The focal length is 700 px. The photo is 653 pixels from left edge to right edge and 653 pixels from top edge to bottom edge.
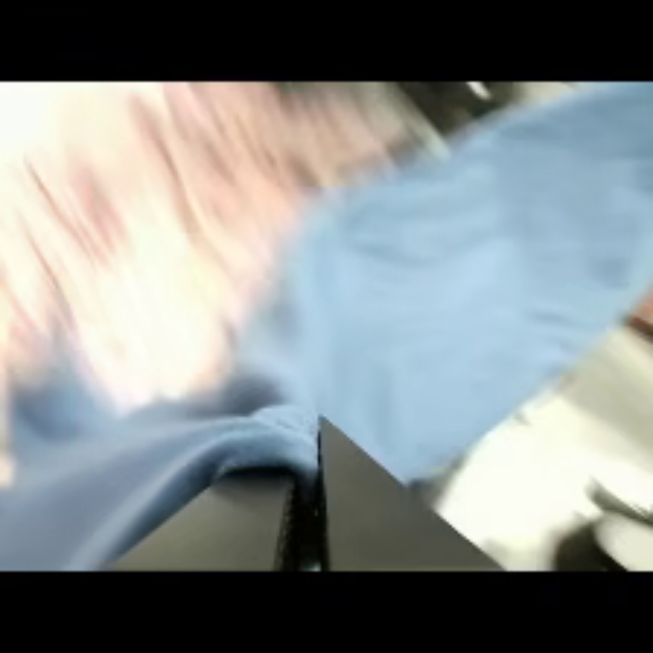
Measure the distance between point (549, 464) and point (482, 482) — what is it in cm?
13.1

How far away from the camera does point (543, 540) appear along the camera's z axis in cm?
85.6

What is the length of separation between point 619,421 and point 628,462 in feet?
0.239

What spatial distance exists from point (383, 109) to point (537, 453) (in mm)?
599

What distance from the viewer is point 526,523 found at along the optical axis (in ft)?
2.831

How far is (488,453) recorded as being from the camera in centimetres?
90.4

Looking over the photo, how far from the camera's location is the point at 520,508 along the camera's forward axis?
2.864ft

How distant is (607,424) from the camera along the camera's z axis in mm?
1054

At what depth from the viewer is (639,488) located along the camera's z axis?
1.000m

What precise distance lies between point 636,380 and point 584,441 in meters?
0.225

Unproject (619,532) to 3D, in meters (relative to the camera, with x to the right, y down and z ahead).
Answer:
(0.345, 0.213, 0.767)

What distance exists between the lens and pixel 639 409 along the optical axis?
111.3 cm

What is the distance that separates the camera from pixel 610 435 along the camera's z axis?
104.1 centimetres

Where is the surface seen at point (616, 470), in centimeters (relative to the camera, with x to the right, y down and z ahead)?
(44.6, 19.0, 99.9)

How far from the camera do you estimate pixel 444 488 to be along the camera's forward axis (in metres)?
0.835

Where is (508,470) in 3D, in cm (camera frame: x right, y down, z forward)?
(26.3, 17.2, 90.2)
